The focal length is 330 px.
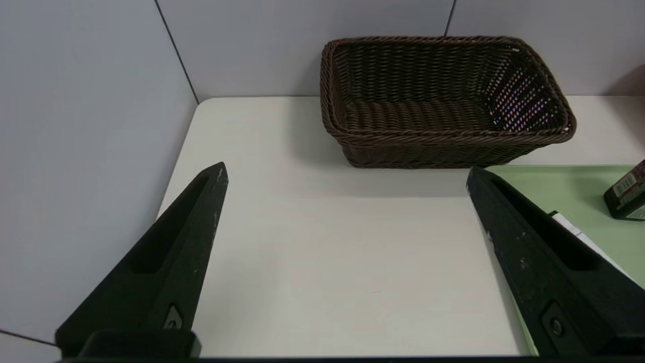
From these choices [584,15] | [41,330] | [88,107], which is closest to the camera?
[41,330]

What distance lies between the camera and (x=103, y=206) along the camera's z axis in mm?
348

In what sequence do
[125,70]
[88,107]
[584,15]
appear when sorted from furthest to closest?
[584,15] → [125,70] → [88,107]

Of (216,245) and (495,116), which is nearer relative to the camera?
(216,245)

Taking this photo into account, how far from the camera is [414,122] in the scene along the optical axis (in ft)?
1.642

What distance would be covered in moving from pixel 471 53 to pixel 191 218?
50.4 cm

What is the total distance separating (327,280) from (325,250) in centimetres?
3.7

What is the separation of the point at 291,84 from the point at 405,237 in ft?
1.036

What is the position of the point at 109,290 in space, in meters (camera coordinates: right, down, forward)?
(-0.045, 0.022, 0.068)

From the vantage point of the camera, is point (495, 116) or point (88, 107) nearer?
point (88, 107)

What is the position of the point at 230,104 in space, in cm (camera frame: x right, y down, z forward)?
(-15.7, -13.6, 55.5)

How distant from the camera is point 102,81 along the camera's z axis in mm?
343

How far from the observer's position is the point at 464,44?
1.521 feet

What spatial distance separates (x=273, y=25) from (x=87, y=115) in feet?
0.881

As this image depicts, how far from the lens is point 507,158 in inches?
16.98

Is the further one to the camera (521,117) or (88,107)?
(521,117)

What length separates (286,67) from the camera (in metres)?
0.520

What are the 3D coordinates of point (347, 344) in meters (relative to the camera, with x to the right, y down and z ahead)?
(0.027, 0.164, 0.330)

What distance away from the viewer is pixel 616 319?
6.3 centimetres

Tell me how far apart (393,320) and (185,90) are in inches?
18.26

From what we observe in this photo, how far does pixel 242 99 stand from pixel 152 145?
17.9 cm

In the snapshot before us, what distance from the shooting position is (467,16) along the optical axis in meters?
0.445

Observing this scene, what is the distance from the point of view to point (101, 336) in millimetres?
57
